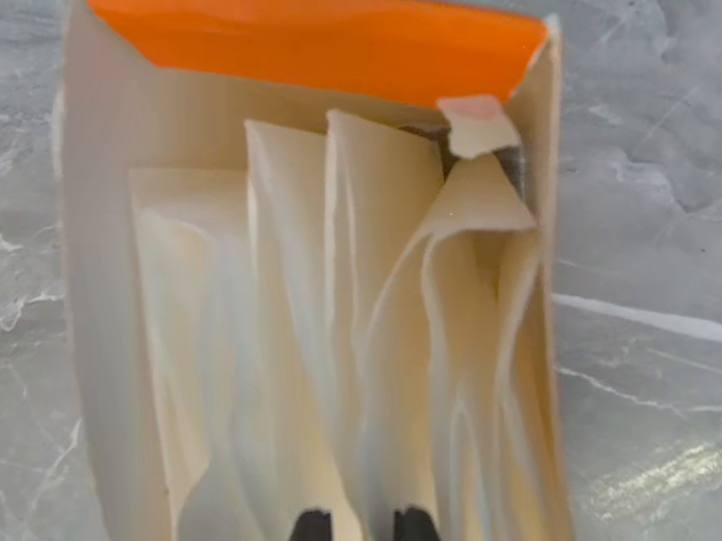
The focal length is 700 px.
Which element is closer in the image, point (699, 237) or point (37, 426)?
point (699, 237)

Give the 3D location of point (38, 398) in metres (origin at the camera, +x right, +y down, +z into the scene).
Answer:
(-0.095, 0.034, 0.218)

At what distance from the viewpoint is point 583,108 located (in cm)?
19.1

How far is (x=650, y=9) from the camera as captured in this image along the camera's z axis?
0.186 m

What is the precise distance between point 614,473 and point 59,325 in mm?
163

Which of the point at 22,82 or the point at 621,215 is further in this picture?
the point at 22,82

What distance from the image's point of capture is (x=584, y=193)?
0.193 m

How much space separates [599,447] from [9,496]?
0.560ft

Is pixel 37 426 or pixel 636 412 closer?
pixel 636 412

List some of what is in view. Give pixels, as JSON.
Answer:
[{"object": "open filter box", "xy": [320, 38]}]

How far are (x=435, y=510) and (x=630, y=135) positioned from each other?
127 millimetres

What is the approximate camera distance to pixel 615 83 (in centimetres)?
18.9

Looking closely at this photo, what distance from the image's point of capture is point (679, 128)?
18.8 cm

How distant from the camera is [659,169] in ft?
0.622

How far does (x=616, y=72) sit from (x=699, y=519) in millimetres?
115

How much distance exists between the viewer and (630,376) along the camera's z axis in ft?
0.640

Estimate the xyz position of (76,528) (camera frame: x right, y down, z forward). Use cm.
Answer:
(-8.2, 6.8, 21.9)

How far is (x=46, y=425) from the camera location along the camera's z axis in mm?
218
